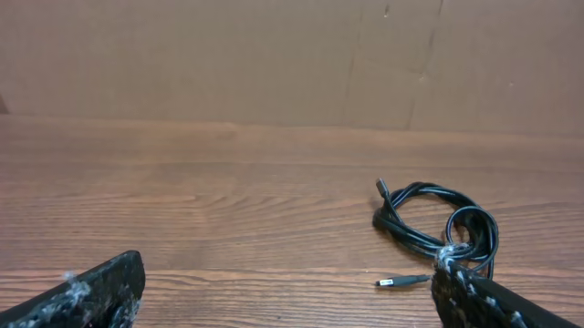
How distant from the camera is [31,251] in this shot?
0.974ft

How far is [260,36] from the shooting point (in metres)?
0.53

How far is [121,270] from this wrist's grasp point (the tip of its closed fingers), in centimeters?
4.9

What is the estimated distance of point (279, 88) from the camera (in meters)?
0.58

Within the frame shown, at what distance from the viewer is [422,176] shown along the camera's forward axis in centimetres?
47.4

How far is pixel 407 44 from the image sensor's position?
55.7cm

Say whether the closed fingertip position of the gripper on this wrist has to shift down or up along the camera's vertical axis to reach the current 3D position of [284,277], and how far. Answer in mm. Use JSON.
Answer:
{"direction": "down", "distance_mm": 77}

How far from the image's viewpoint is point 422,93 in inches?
23.82

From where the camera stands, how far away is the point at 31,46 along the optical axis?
517 mm

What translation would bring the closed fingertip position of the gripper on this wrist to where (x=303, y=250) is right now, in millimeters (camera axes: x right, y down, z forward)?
(12, 59, 227)

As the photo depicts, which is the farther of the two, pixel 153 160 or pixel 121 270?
pixel 153 160

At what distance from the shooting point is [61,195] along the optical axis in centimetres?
37.4

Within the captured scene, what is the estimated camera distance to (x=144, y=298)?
26.0cm

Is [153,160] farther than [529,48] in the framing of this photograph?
No

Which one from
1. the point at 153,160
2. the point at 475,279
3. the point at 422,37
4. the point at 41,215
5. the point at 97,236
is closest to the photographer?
the point at 475,279

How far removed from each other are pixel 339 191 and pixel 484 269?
189 mm

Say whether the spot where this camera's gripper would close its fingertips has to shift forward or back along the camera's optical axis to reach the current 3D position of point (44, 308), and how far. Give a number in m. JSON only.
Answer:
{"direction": "back", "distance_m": 0.035}

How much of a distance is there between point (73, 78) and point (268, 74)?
364 millimetres

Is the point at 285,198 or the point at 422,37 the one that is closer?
the point at 285,198

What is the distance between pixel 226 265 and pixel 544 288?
32.3 centimetres

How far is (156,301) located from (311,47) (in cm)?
47.2

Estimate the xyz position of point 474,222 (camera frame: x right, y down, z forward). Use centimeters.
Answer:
(21.9, 7.0, 35.4)

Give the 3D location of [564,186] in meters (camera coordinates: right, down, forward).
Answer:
(0.440, 0.035, 0.476)

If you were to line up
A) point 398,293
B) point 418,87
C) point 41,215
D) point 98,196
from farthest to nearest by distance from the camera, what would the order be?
point 418,87 → point 98,196 → point 41,215 → point 398,293

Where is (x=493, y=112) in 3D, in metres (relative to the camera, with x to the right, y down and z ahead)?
(0.432, -0.113, 0.634)

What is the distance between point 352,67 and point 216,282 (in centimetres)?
45.9

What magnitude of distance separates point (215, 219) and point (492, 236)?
1.044ft
